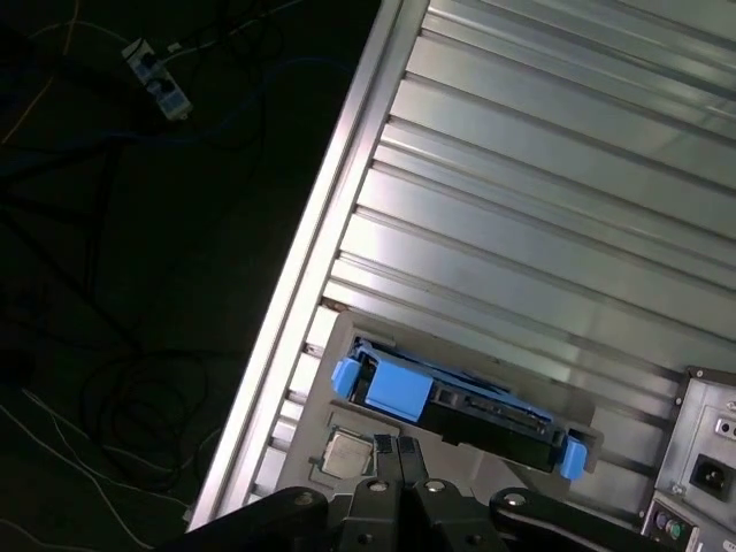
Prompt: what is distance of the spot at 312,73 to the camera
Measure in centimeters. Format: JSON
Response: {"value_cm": 122.0}

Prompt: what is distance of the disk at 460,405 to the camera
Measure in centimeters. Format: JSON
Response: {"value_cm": 21.1}

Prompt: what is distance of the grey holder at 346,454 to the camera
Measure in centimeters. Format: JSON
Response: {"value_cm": 34.2}

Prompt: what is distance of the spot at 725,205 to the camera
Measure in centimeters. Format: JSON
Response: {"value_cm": 37.3}

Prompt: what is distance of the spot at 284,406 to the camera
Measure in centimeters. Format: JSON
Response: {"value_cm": 36.4}

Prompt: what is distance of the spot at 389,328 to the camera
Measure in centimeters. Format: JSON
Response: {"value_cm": 36.1}

